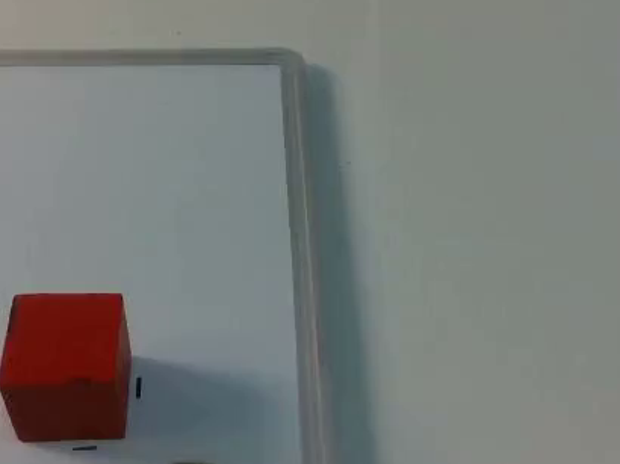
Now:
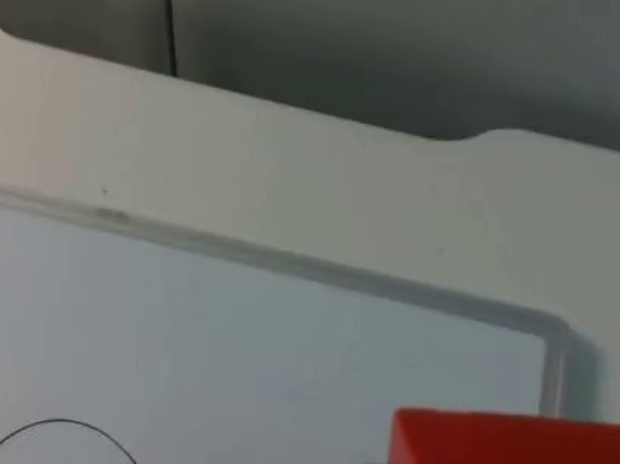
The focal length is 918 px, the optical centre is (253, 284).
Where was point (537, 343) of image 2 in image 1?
[272, 70]
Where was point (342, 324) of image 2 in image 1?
[98, 89]
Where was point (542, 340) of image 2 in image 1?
[276, 67]
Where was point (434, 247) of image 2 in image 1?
[173, 27]
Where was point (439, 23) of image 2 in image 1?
out of view
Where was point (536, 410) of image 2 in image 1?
[280, 113]
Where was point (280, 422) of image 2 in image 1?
[54, 165]
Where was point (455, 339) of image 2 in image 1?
[202, 80]
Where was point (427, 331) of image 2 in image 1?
[176, 80]
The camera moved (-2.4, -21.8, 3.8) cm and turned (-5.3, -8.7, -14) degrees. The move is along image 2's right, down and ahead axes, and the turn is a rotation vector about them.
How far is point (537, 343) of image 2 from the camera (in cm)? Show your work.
Match in image 1: (272, 70)
Lens distortion: small
Without the rotation = (272, 70) rotated by (5.3, 8.7, 14) degrees = (479, 3)
Shift in y = 3 - 343 = -340 px
Pixels from centre = 3 - 284 = -281 px
Depth = (focal length * move down - pixels from centre * move ahead) / shift = (918 * (-21.8) - (-281) * 3.8) / (-340) = (-20012.4 - (-1067.8)) / (-340) = -18944.6 / (-340) = 55.7 cm
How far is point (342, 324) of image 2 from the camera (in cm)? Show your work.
Match in image 1: (98, 89)
Lens distortion: small
Without the rotation = (98, 89) rotated by (5.3, 8.7, 14) degrees = (298, -14)
Shift in y = -14 - 324 = -338 px
Pixels from centre = -14 - 284 = -298 px
Depth = (focal length * move down - pixels from centre * move ahead) / shift = (918 * (-21.8) - (-298) * 3.8) / (-338) = (-20012.4 - (-1132.4)) / (-338) = -18880 / (-338) = 55.9 cm
